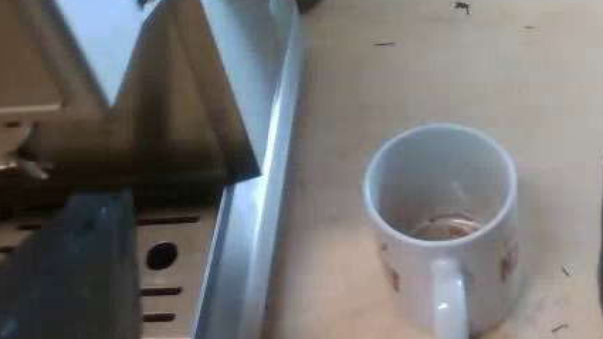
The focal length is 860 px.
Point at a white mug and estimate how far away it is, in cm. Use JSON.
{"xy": [441, 180], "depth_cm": 51.3}
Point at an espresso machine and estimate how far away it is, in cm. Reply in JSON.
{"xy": [88, 36], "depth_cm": 33.4}
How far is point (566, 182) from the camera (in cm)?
56.3
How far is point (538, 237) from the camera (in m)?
0.535
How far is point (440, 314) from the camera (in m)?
0.429
